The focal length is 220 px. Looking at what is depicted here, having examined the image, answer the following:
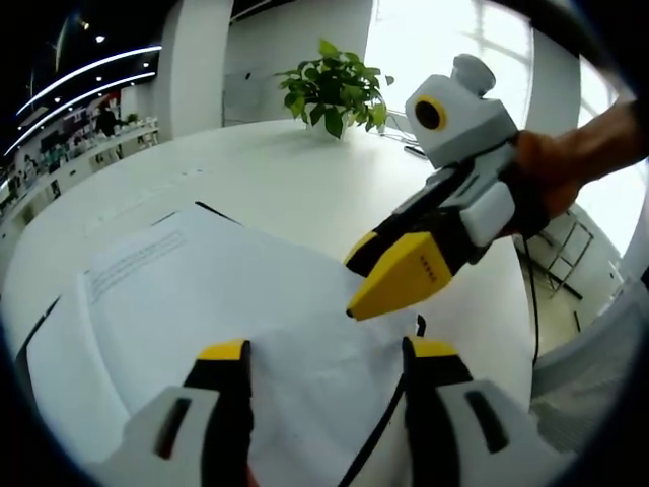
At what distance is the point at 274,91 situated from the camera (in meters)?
2.247

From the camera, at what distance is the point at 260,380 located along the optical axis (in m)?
0.102

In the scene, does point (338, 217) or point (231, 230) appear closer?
point (231, 230)

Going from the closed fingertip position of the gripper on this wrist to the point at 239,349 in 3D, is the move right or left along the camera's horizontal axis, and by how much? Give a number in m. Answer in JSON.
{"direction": "left", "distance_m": 0.047}

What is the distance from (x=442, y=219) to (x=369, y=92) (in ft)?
2.196

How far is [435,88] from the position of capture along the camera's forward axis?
102 millimetres

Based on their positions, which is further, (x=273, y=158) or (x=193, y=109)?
(x=193, y=109)

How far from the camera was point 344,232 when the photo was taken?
24.6 cm

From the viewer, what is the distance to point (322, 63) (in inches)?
19.41

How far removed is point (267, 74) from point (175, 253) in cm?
308.4

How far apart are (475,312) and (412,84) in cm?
233.6

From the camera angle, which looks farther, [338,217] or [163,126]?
[163,126]

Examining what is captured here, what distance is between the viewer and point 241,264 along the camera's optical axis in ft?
0.577

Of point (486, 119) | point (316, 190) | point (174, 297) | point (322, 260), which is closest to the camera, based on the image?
point (486, 119)

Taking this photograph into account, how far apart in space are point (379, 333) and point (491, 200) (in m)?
0.108

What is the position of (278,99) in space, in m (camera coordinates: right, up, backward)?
(-0.637, 1.896, -2.301)

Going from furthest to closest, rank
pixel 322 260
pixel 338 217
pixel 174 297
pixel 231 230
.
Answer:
1. pixel 338 217
2. pixel 231 230
3. pixel 322 260
4. pixel 174 297

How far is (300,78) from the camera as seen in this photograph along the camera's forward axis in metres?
0.554

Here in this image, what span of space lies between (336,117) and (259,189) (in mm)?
396

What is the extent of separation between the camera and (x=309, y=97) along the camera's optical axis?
553mm

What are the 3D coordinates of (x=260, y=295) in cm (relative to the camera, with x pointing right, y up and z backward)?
(-5.0, -3.9, -15.2)

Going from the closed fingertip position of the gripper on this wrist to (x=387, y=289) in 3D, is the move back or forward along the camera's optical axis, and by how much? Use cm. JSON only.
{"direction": "back", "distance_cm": 2.0}

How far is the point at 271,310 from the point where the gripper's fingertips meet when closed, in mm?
52

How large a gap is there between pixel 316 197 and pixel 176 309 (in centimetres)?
23.8

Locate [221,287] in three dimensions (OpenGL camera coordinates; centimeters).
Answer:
(-8.4, -3.5, -15.3)

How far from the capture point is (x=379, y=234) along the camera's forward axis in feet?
0.518

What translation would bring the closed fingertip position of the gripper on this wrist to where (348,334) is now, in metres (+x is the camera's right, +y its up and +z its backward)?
(0.011, -0.002, -0.017)
